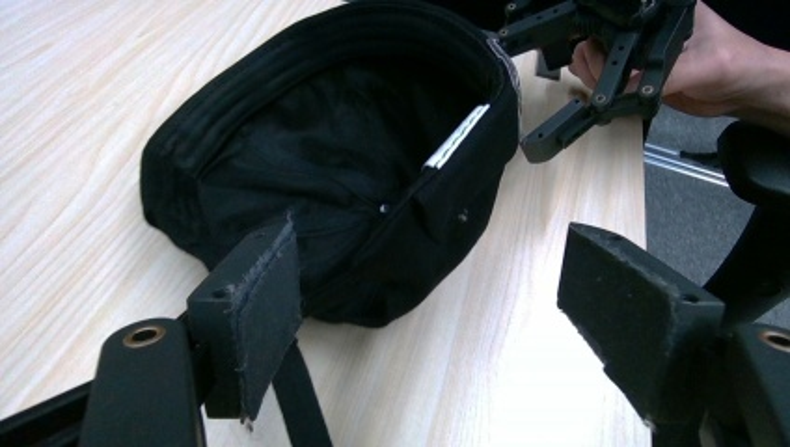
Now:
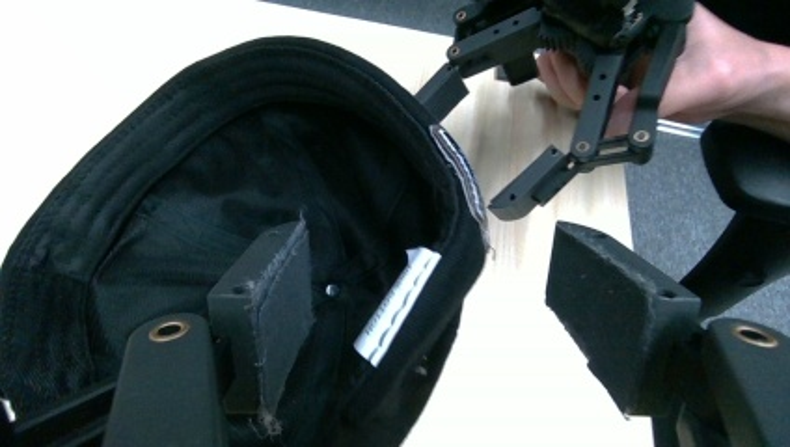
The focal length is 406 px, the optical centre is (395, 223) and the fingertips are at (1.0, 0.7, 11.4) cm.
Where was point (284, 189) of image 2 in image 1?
[351, 133]
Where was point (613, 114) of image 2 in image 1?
[629, 84]
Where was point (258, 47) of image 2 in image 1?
[355, 7]
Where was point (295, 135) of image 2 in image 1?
[368, 88]
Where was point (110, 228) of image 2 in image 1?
[218, 140]
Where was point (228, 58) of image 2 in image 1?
[330, 15]
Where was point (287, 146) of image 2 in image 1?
[360, 97]
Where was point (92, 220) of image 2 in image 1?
[207, 130]
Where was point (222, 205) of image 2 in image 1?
[301, 140]
